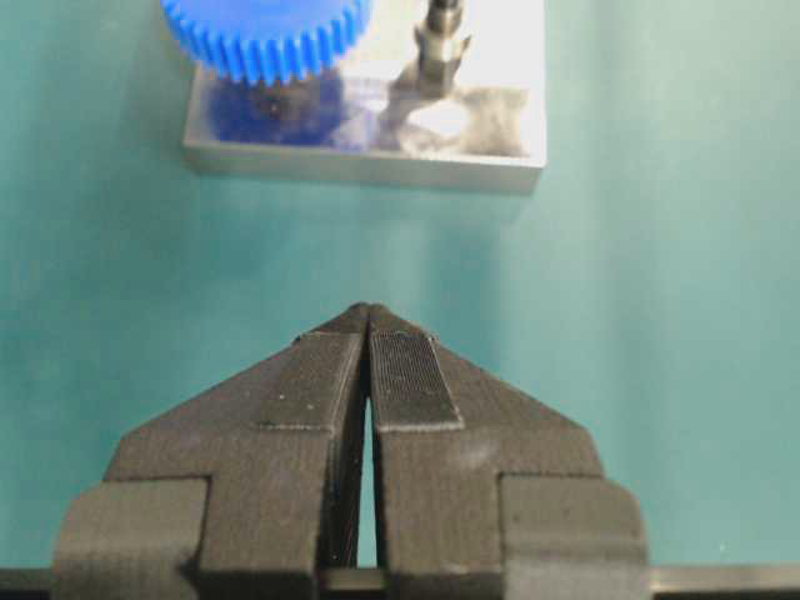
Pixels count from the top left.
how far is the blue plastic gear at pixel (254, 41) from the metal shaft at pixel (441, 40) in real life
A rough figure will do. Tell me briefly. Just about 8cm.
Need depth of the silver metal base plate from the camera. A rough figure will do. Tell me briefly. About 33cm.
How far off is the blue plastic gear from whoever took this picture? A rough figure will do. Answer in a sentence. The depth is 28cm.
